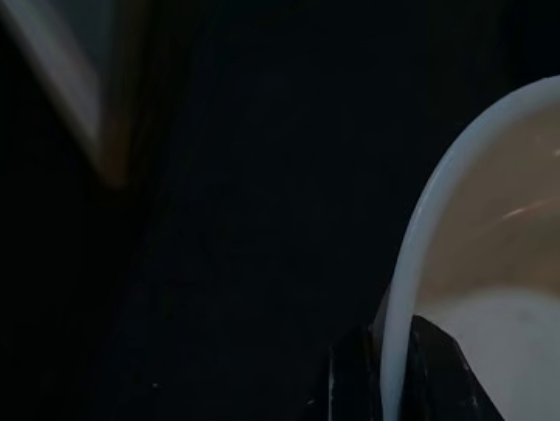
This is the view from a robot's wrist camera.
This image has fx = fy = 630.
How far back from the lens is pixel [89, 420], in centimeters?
Depth: 63.9 centimeters.
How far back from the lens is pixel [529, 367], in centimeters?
Depth: 13.4 centimeters.
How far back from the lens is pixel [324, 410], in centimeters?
Depth: 7.5 centimeters.
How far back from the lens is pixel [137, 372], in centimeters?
Depth: 67.3 centimeters.
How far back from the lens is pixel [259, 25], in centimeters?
Depth: 92.6 centimeters.
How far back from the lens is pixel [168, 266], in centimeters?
Depth: 73.5 centimeters.
